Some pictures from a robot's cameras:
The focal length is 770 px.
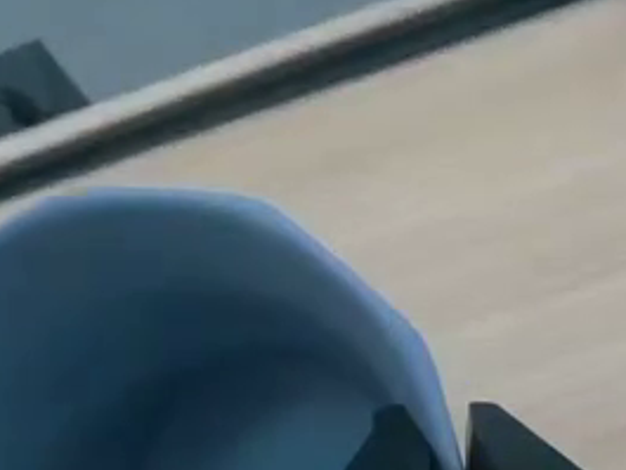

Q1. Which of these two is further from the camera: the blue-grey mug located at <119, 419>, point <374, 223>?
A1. point <374, 223>

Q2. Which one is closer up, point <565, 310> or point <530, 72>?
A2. point <565, 310>

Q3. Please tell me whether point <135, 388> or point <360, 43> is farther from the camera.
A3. point <360, 43>

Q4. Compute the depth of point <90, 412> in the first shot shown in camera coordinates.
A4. approx. 13.9 centimetres

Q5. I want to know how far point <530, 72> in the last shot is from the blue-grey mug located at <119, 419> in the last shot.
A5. approx. 17.1 centimetres

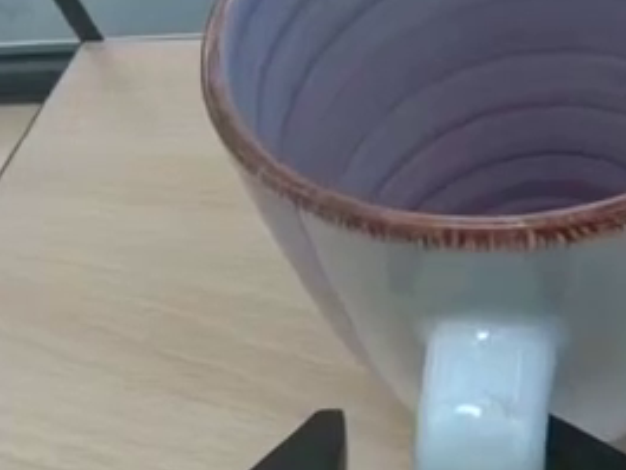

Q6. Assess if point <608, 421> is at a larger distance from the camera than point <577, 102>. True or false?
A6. false

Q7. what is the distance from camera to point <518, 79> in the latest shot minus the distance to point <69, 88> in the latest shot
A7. approx. -15.3 centimetres

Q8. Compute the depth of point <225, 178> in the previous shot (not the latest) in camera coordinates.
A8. approx. 24.8 centimetres

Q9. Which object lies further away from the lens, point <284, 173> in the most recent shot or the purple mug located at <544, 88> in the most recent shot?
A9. the purple mug located at <544, 88> in the most recent shot

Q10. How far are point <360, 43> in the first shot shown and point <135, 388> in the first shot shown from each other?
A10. approx. 18.3 centimetres

